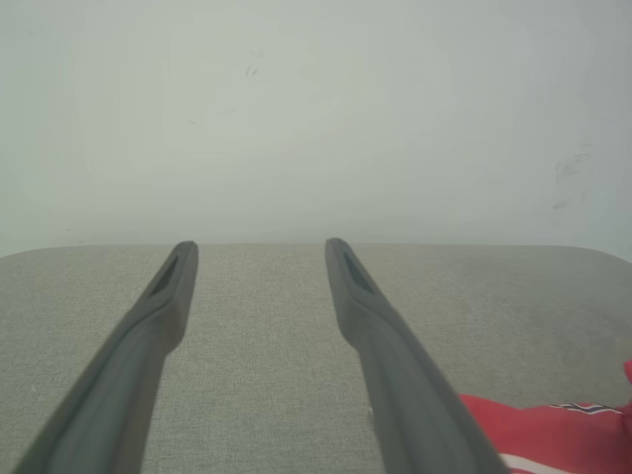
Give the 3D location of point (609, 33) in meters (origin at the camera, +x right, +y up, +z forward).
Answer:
(0.581, 0.401, 0.657)

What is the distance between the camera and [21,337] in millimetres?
289

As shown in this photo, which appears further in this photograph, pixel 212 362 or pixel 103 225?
pixel 103 225

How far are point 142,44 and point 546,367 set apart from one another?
0.70 meters

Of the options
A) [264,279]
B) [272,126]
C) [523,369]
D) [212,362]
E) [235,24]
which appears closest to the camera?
[212,362]

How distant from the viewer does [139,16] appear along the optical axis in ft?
1.56

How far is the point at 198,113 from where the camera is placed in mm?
562

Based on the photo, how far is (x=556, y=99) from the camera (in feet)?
2.29

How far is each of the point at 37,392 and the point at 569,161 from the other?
1014 mm

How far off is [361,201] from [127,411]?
26.79 inches

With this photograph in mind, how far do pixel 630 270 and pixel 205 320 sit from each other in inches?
26.76

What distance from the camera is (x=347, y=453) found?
0.25 m

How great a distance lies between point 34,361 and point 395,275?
42.6 centimetres

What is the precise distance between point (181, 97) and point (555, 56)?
0.72 metres

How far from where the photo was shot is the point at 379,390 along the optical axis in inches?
2.76

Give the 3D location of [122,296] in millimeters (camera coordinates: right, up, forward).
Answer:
(-230, -71, 359)

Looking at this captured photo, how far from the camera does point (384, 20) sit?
1.827 ft

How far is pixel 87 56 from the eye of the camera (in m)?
0.48

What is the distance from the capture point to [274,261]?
468mm

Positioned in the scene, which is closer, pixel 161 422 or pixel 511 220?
pixel 161 422

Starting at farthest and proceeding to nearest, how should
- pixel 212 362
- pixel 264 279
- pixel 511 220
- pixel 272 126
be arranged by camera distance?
pixel 511 220 > pixel 272 126 > pixel 264 279 > pixel 212 362

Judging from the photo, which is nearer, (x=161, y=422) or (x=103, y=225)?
(x=161, y=422)

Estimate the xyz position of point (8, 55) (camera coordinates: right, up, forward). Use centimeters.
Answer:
(-51.4, 30.6, 45.6)
